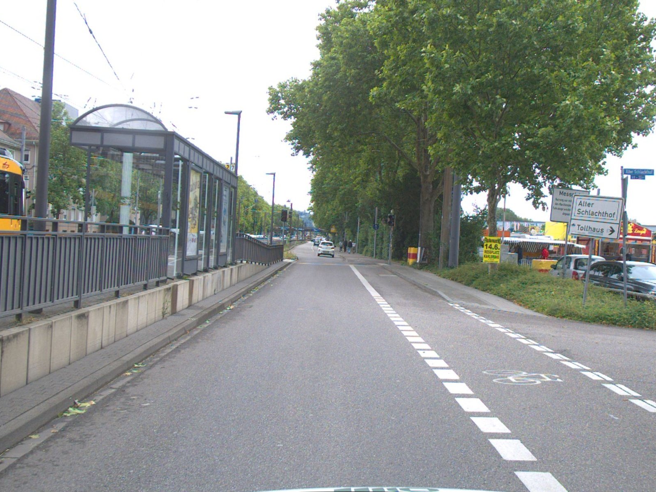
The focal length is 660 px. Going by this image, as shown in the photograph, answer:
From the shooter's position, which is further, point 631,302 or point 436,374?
point 631,302

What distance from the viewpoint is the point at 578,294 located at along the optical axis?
17568mm

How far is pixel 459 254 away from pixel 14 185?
2042 centimetres

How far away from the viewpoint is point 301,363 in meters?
8.15

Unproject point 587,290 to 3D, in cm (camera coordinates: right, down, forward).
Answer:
(713, 116, 1794)

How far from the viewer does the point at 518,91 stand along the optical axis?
20.4 meters

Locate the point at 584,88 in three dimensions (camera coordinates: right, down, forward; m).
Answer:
(7.84, -4.60, 19.99)

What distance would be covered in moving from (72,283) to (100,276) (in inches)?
35.4

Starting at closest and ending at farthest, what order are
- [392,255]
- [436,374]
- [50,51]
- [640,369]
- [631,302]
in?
[50,51] → [436,374] → [640,369] → [631,302] → [392,255]

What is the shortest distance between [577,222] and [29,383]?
1377 centimetres

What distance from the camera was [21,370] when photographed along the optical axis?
19.3 ft

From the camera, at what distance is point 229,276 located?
18198 millimetres

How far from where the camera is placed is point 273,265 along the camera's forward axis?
3291cm

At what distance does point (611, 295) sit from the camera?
17656 millimetres

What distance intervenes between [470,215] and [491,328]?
79.7ft

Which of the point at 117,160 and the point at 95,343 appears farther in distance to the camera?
the point at 117,160

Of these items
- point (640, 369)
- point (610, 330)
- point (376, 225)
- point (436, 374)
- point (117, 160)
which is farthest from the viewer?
point (376, 225)

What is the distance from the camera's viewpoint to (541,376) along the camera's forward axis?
7694 millimetres

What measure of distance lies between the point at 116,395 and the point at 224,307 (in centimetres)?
788

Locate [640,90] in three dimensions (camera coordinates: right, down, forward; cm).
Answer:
(1012, -481, 2111)

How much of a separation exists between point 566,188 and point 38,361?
20.7 m

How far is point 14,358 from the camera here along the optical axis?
18.9 ft

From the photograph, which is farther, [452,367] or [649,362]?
[649,362]
